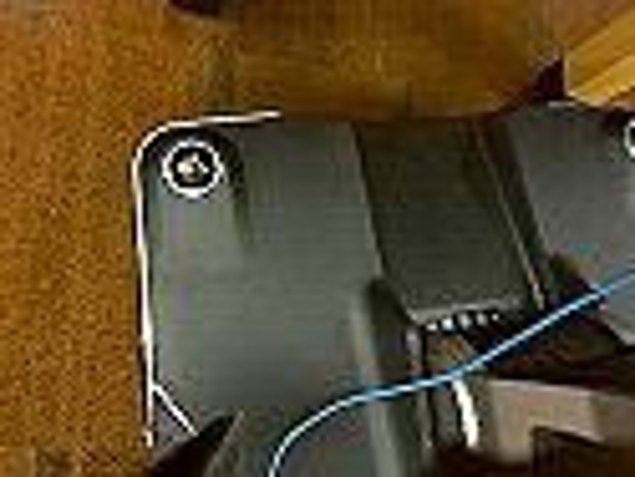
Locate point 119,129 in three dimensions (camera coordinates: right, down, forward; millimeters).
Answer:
(-304, -168, 697)

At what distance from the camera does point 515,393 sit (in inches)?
12.49

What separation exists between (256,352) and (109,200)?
15.93 inches

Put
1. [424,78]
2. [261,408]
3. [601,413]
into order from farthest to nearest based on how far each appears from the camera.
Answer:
[424,78]
[261,408]
[601,413]

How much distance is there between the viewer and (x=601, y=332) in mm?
391

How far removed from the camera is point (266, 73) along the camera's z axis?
76.9cm

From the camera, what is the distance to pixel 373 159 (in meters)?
0.53

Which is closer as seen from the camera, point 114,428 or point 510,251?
point 510,251

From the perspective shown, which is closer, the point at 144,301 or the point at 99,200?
the point at 144,301

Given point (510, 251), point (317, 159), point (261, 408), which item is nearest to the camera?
point (261, 408)

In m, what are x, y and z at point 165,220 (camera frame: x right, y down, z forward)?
(-0.142, -0.017, 0.425)

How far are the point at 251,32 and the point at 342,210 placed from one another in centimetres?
46.4

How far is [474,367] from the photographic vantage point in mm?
347

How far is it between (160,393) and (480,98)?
76.0 centimetres

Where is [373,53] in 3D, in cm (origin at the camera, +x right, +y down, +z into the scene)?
(9.9, -33.1, 82.5)

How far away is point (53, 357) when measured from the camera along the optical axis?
25.05 inches

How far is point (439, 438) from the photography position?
14.91 inches

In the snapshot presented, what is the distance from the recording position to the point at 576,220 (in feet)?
1.73

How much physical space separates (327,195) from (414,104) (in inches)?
17.71

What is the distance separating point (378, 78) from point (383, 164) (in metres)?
0.35

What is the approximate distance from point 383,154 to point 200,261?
0.809ft

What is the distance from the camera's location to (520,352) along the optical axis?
359 millimetres

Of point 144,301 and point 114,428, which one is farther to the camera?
point 114,428
